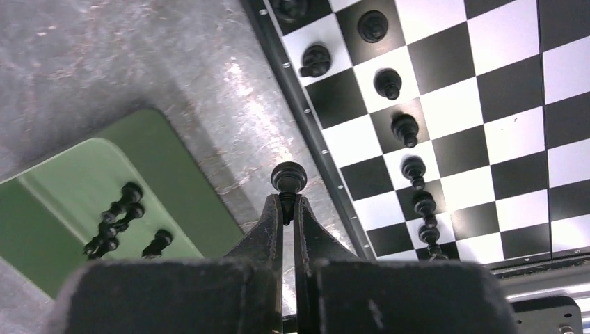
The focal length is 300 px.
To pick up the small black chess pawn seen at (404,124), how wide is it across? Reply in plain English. The small black chess pawn seen at (404,124) measures 15 mm across.
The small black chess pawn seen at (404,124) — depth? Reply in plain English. The distance from the camera to the small black chess pawn seen at (404,124) is 184 mm.
